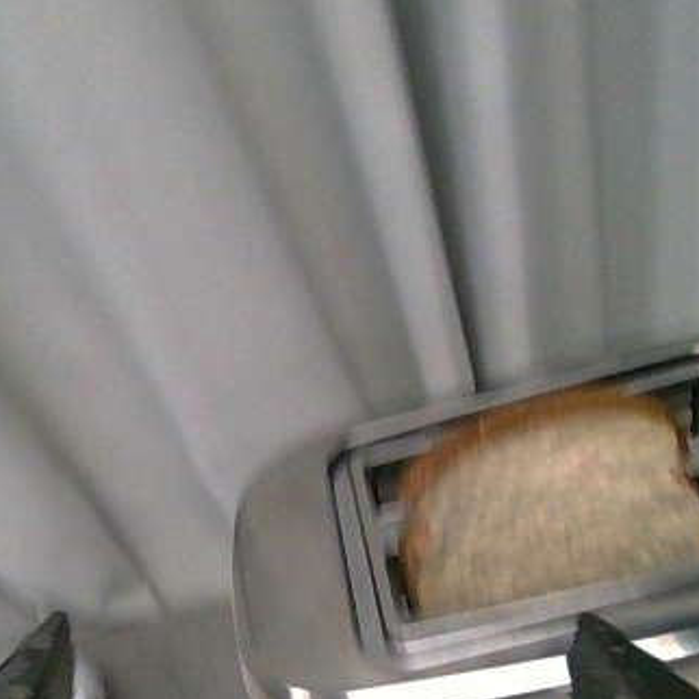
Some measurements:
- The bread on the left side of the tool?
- no
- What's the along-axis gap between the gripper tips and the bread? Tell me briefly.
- About 14.8cm.
